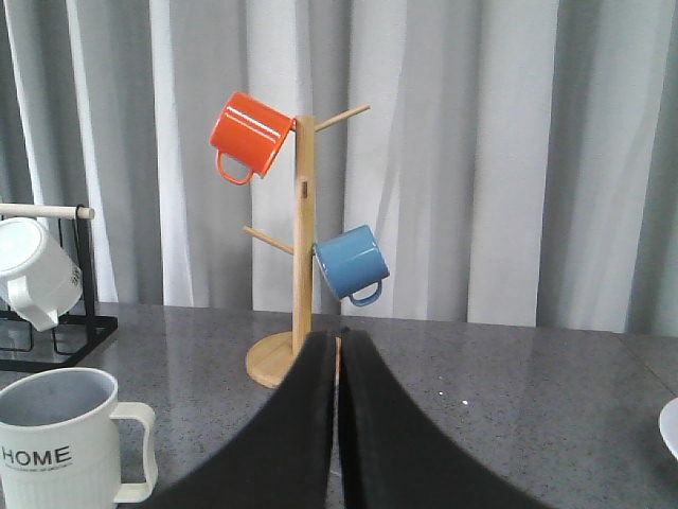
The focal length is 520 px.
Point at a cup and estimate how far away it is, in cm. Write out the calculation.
Pixel: (350, 259)
Edge pixels: (325, 280), (382, 256)
Size in the image = sqrt((382 - 325)**2 + (280 - 256)**2) = 62 px
Real size ~ 6.8 cm
Depth = focal length * real size / size in the image = 520 * 6.8 / 62 = 57.0 cm
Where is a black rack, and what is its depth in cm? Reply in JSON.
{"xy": [81, 331], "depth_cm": 68.5}
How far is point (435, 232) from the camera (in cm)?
72.7
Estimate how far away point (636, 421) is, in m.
0.527
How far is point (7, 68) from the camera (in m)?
0.731
